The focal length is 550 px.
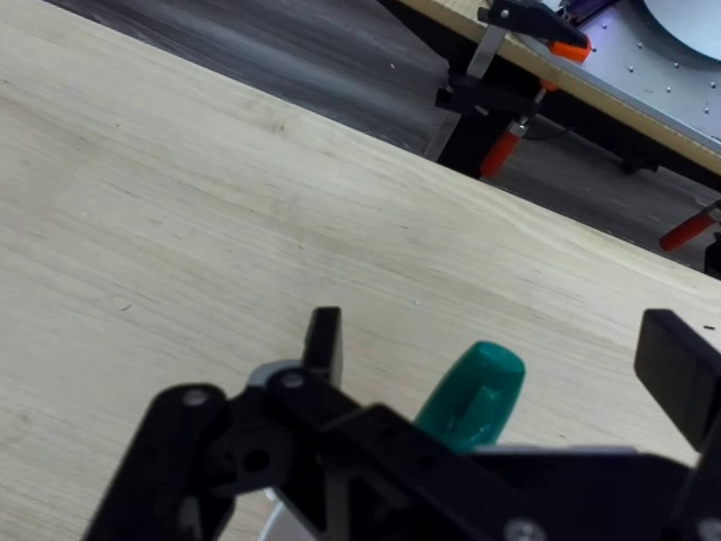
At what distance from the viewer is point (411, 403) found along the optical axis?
250 mm

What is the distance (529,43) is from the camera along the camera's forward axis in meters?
0.502

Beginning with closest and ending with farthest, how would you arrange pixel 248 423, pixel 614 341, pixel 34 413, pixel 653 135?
1. pixel 248 423
2. pixel 34 413
3. pixel 614 341
4. pixel 653 135

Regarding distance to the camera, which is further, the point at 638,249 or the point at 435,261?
the point at 638,249

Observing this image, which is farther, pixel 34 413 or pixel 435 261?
pixel 435 261

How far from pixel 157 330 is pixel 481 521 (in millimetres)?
203

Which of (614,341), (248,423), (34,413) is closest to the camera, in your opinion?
(248,423)

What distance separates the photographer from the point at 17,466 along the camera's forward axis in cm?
21.3

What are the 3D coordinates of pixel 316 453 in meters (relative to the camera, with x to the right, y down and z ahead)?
(-0.008, 0.032, 0.098)

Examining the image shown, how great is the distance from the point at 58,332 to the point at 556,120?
519 millimetres

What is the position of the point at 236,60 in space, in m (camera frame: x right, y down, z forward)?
(-0.332, -0.563, 1.499)

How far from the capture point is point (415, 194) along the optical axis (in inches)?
11.84

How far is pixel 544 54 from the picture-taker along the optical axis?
0.502 meters

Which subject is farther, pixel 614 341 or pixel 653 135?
pixel 653 135

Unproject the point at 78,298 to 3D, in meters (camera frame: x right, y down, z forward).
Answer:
(-0.121, 0.012, 0.245)

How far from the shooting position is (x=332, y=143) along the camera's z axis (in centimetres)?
30.5

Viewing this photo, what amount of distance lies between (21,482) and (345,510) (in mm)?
170

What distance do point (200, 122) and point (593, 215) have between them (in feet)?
4.685

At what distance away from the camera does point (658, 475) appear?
0.290 feet

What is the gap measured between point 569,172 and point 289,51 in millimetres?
863

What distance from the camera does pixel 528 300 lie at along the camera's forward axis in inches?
11.19

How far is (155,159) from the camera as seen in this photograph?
0.281 metres

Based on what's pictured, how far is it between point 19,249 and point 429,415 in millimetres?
206
